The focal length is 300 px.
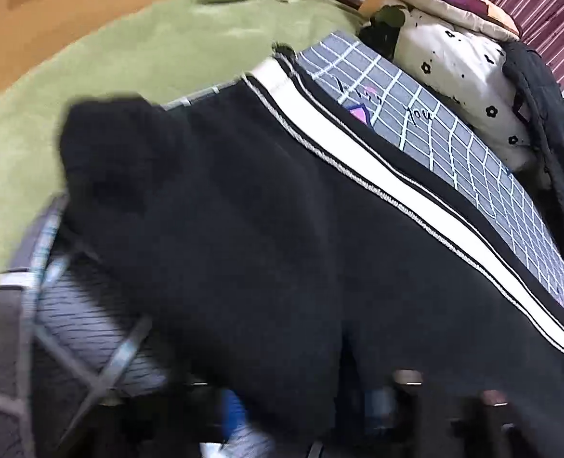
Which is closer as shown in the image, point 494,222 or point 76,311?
point 76,311

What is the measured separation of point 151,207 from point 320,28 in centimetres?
45.3

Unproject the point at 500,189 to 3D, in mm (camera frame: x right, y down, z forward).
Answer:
(369, -74, 400)

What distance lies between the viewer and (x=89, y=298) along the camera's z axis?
89mm

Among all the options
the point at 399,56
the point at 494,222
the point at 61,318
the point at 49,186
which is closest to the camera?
the point at 61,318

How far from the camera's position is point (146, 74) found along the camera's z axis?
181 mm

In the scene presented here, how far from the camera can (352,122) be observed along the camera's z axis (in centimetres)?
21.8

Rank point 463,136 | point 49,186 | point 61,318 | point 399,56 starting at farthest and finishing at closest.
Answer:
point 399,56 → point 463,136 → point 49,186 → point 61,318

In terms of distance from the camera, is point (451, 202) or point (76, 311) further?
point (451, 202)

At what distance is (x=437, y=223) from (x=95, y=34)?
32.6 cm

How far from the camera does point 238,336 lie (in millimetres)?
95

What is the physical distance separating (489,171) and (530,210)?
0.144 meters

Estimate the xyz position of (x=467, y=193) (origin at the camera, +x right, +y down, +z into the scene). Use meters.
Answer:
(0.224, -0.046, 0.306)

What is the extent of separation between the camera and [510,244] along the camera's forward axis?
293 mm

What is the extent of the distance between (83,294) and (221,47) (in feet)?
0.911

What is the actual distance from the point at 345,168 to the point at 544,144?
1.732ft

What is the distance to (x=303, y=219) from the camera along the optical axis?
133 millimetres

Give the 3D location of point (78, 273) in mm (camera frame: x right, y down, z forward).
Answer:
(-77, 15, 91)

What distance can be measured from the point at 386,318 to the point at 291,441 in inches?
3.06

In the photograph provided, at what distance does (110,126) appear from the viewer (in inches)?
4.09

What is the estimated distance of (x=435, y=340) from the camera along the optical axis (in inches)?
5.65

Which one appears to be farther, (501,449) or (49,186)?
(49,186)

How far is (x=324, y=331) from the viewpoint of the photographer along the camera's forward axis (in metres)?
0.112
